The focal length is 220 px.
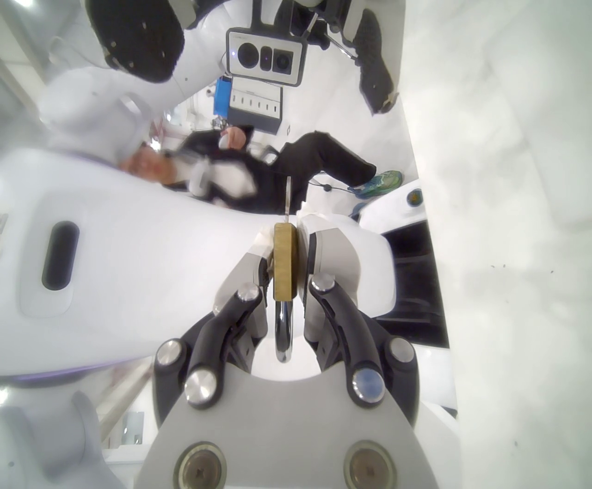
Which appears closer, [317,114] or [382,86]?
[382,86]

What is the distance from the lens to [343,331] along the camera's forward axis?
0.072 m

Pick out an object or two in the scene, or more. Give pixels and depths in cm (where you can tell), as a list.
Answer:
- thin metal key (288, 200)
- brass padlock (282, 262): 9.5 cm

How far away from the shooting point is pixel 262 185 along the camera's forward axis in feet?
3.319

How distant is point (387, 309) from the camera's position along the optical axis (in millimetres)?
368

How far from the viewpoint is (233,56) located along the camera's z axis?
0.589ft

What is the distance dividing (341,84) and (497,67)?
77.00 inches

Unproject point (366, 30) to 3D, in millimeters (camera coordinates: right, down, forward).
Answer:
(31, -87, 88)

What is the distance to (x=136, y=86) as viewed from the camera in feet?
1.095

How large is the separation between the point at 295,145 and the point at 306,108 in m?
2.010

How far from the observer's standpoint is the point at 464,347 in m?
0.219

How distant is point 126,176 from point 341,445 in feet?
1.133

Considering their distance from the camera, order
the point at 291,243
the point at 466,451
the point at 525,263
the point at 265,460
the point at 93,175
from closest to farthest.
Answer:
the point at 265,460 → the point at 291,243 → the point at 525,263 → the point at 466,451 → the point at 93,175

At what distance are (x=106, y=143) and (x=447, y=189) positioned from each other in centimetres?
49.3

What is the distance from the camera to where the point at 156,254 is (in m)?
0.264

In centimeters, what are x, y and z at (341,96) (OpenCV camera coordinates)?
(40.8, -117.0, 181.3)

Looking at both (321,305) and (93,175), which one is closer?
(321,305)

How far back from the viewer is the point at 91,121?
31.0 cm
